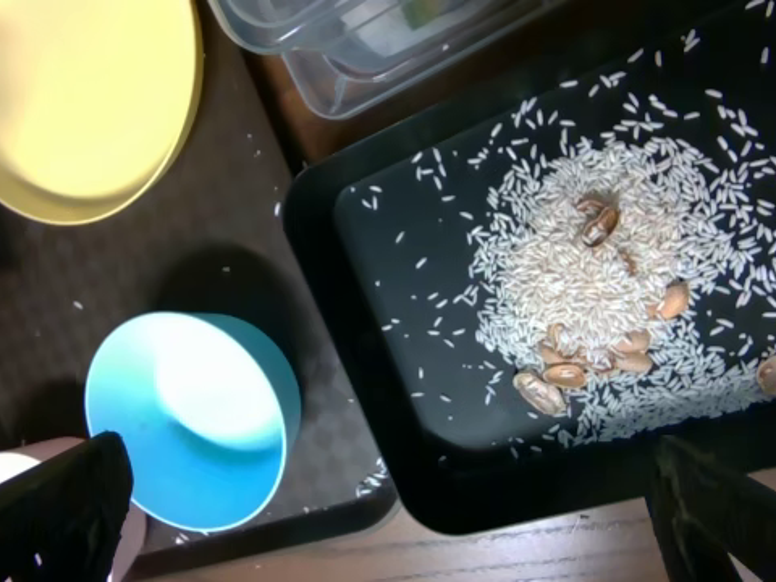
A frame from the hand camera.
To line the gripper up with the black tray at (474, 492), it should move 4.8 centimetres right and 13.9 centimetres down.
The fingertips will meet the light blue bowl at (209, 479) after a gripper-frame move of 10.2 centimetres left, 15.7 centimetres down and 15.9 centimetres forward.
